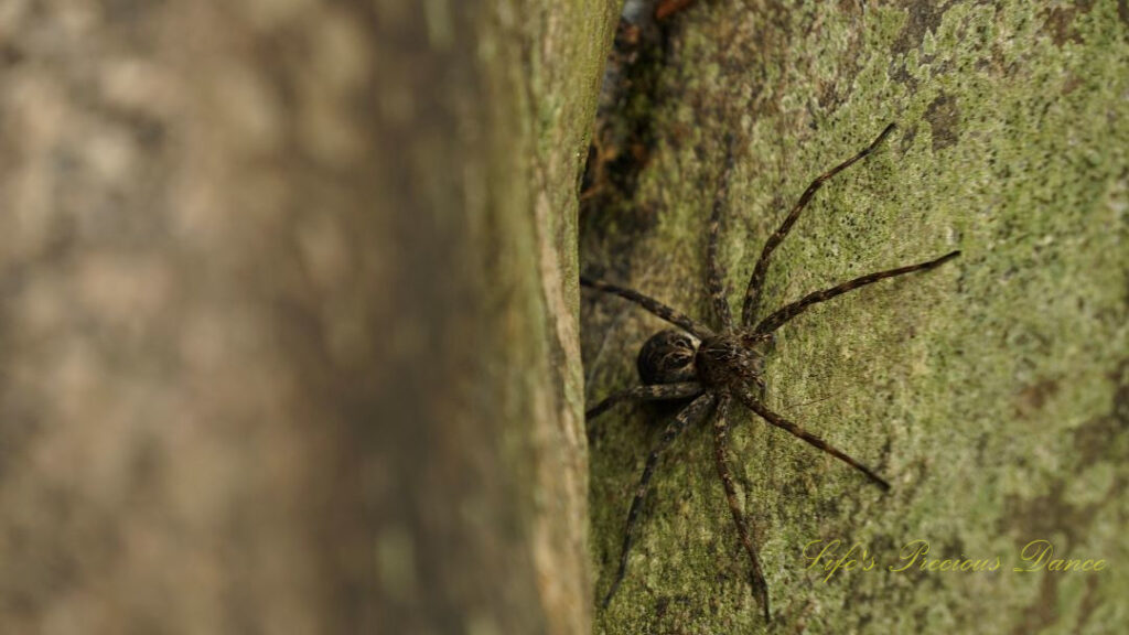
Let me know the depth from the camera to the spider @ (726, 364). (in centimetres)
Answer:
16.3
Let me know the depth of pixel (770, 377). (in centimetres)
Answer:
15.7
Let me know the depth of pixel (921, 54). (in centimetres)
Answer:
14.7
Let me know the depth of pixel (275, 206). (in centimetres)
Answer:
9.3
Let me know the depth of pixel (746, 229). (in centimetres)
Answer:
16.4
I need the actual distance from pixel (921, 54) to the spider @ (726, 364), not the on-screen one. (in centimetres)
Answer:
4.7
